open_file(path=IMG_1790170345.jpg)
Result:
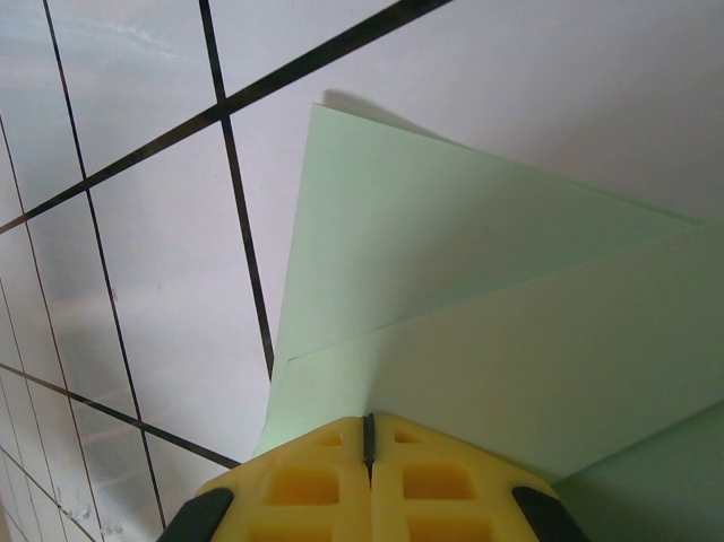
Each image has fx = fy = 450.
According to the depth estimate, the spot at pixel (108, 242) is 17.0 cm from the camera.
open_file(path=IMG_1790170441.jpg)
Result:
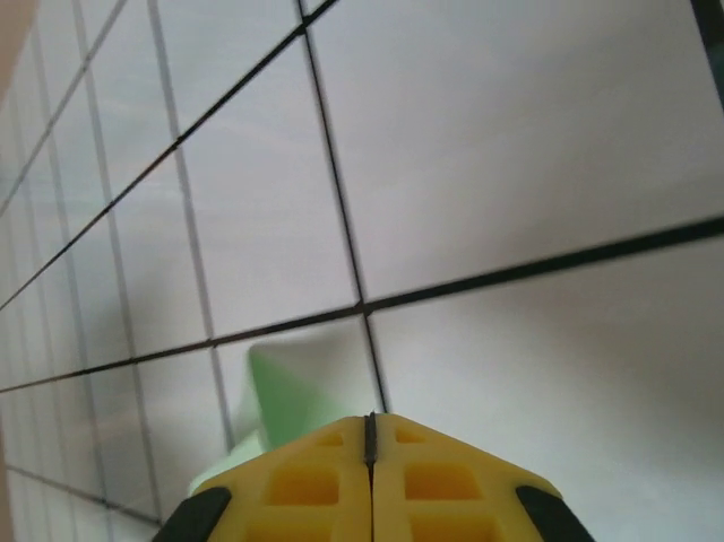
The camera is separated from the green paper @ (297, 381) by 17.0 cm.
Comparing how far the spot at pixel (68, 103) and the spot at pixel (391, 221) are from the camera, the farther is the spot at pixel (68, 103).
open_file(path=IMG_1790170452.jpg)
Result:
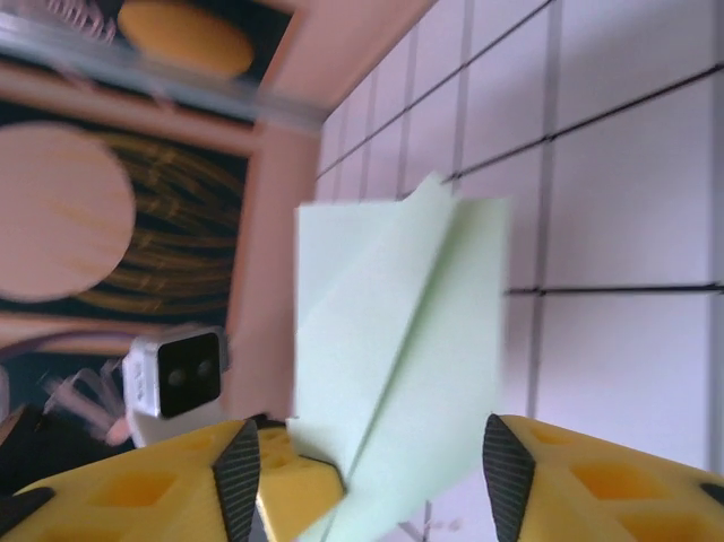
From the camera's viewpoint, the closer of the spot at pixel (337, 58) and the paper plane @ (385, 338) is the paper plane @ (385, 338).
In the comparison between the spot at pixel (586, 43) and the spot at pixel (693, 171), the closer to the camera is the spot at pixel (693, 171).
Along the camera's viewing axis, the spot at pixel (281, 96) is 75.5 cm out.
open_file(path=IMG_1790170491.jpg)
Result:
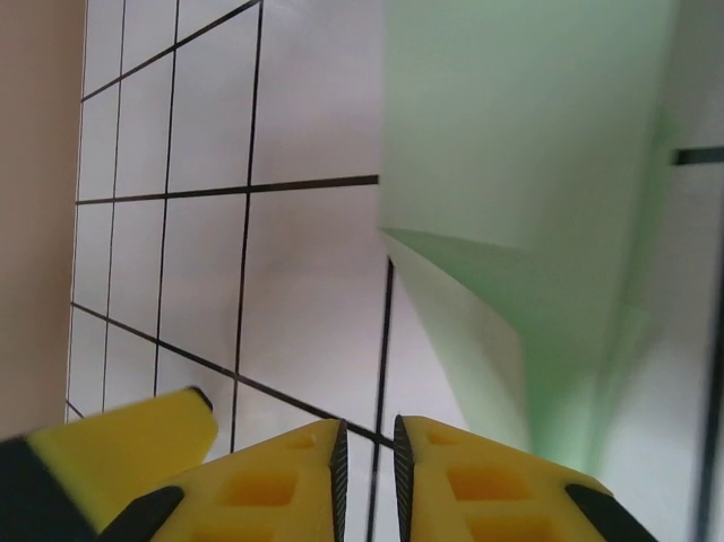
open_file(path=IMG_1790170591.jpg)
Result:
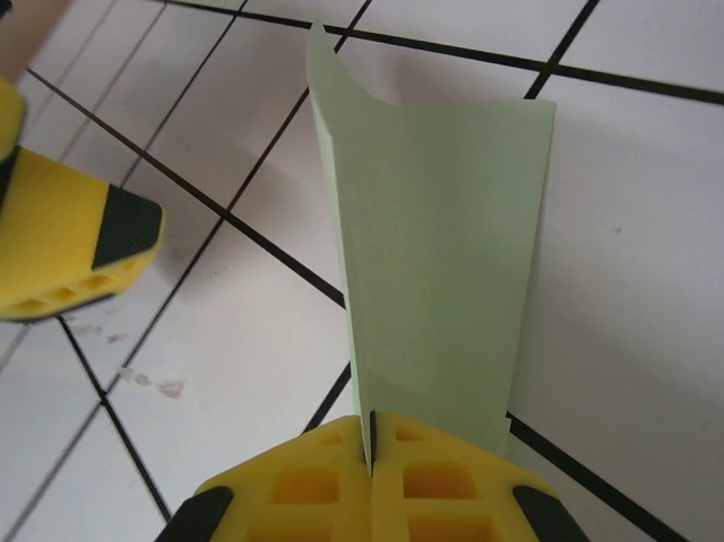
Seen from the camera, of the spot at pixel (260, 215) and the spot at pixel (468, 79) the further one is the spot at pixel (260, 215).
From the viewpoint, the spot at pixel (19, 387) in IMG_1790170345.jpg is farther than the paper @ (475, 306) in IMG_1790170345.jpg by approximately 26.8 cm.
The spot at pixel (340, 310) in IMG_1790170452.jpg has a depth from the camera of 18.4 cm.
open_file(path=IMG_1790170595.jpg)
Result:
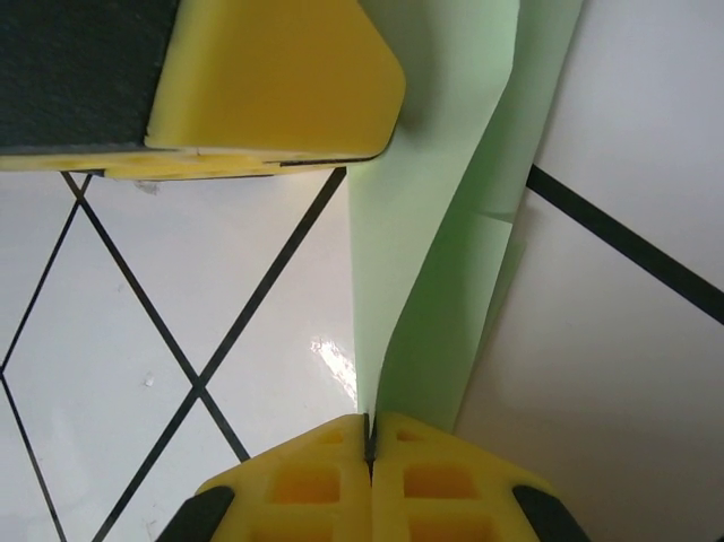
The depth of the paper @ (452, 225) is 9.0 cm.
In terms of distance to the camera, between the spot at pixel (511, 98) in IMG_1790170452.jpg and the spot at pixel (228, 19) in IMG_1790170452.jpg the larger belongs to the spot at pixel (228, 19) in IMG_1790170452.jpg.
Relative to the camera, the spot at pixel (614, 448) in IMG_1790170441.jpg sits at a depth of 9.8 cm.
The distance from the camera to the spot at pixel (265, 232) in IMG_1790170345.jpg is 10.6 cm.
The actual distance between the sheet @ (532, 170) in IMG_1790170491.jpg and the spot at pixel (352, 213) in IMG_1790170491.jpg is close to 7.5 cm.
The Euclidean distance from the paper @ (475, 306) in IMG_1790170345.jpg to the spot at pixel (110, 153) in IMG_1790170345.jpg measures 14.1 cm.
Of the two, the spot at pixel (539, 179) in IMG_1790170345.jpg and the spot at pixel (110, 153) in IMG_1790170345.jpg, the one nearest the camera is the spot at pixel (539, 179) in IMG_1790170345.jpg.
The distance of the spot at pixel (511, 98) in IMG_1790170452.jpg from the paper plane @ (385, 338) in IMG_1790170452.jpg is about 23.8 cm.
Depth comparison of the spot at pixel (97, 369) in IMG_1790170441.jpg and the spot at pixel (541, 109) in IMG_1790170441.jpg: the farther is the spot at pixel (97, 369) in IMG_1790170441.jpg.
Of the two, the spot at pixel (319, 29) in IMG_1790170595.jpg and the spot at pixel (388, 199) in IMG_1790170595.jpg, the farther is the spot at pixel (388, 199) in IMG_1790170595.jpg.
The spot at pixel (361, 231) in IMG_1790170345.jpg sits 8.7 cm from the camera.
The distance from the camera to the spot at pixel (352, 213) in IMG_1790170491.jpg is 18.4 cm.
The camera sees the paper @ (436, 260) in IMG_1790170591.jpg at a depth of 13.8 cm.
